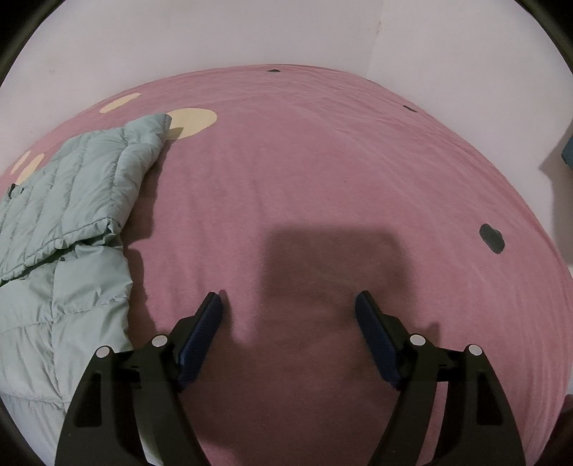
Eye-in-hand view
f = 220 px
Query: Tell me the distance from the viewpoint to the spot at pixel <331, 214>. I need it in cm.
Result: That's 15.8 cm.
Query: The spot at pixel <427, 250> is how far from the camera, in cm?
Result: I'd say 14.9 cm.
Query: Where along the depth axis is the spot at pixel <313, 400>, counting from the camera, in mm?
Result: Roughly 84 mm from the viewpoint.
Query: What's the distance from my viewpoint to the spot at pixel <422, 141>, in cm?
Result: The spot at pixel <422, 141> sits about 28.6 cm away.
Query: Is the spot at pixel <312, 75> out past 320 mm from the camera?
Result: yes
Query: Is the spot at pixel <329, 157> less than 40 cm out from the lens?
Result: yes
